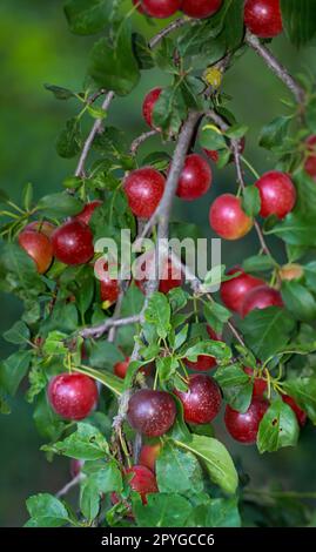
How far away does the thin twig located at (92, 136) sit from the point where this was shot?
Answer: 74.1 centimeters.
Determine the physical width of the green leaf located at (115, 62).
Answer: 2.5 centimeters.
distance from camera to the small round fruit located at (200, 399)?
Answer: 68.6 centimeters.
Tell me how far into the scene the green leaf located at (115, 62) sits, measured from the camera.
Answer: 65.7 centimeters.
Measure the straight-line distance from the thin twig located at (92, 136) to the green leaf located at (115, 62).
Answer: 9.1 centimeters.
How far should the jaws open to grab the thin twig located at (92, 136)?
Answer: 0.4 centimeters.
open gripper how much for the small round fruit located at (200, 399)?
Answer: 2.8 centimeters.
